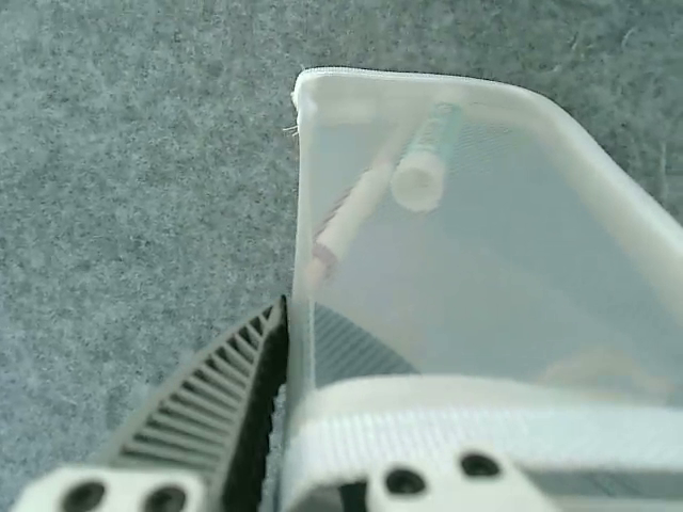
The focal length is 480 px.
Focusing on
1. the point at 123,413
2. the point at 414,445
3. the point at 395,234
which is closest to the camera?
the point at 414,445

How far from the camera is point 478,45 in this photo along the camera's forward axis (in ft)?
0.79

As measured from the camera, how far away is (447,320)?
0.18 meters

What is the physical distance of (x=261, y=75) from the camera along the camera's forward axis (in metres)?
0.23

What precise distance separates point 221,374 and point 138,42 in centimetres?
20.5

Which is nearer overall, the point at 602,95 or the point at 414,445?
the point at 414,445

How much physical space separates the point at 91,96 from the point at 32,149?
0.124 ft

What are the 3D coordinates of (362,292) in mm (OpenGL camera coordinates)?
(11, -15, -172)

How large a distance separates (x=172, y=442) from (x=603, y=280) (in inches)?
6.48

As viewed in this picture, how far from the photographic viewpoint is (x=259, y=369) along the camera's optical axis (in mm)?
88

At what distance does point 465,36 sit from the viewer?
239mm

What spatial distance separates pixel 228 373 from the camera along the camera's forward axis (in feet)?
0.28

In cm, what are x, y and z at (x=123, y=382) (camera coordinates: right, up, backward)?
(-10.3, -6.5, -23.9)

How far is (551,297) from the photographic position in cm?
17.9

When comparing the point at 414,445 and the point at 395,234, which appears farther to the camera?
the point at 395,234

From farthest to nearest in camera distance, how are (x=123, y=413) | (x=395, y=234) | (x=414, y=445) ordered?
(x=123, y=413) → (x=395, y=234) → (x=414, y=445)

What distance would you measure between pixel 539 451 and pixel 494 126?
156mm

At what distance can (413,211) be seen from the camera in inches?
7.01

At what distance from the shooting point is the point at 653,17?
0.24 m

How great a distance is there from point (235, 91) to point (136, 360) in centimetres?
14.0

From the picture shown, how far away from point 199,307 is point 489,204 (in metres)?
0.14

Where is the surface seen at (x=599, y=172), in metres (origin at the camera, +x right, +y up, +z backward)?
(0.103, 0.031, -0.187)

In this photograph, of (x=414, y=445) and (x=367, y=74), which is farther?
(x=367, y=74)
